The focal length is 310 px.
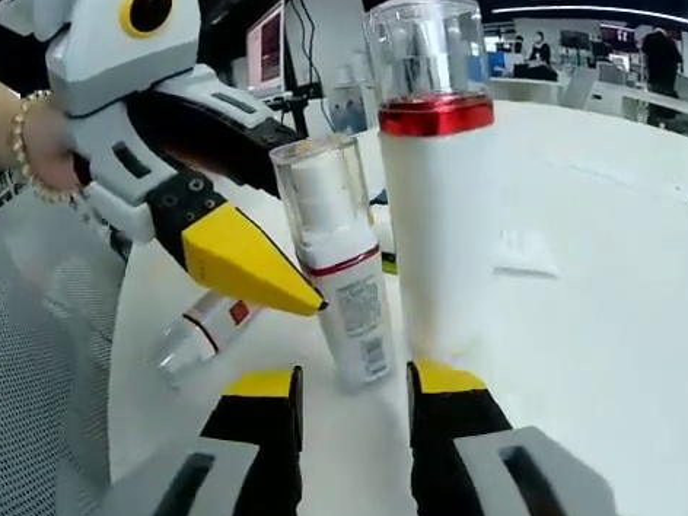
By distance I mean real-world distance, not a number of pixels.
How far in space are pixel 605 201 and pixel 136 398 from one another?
466mm

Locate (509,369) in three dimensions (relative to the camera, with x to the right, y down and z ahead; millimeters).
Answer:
(87, 62, 140)

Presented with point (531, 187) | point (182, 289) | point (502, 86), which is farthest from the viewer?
point (502, 86)

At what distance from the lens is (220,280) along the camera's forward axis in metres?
0.106

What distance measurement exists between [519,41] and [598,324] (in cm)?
599.1

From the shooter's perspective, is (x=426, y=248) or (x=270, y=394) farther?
(x=426, y=248)

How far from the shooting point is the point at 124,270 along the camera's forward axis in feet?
1.144

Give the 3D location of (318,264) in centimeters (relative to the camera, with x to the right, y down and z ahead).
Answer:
(-0.9, 0.2, 10.5)

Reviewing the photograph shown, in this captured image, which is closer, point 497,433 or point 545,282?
point 497,433

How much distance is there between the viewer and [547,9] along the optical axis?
10.293 ft

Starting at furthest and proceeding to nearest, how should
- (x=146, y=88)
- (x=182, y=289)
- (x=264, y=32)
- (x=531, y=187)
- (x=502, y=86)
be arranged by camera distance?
(x=502, y=86)
(x=264, y=32)
(x=531, y=187)
(x=182, y=289)
(x=146, y=88)

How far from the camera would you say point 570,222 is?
0.764 ft

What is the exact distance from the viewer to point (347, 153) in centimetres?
9.4

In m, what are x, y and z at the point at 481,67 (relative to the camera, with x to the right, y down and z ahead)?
(0.050, -0.069, 0.089)

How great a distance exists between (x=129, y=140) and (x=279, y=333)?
150mm

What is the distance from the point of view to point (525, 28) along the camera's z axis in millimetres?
3569

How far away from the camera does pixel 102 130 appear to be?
9.4 centimetres

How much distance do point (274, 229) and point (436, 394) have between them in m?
0.288

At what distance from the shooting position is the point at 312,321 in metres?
0.207

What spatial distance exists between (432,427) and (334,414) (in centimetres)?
8.3

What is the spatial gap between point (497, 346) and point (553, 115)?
0.799 metres

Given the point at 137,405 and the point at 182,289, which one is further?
the point at 182,289

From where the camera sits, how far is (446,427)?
0.236ft
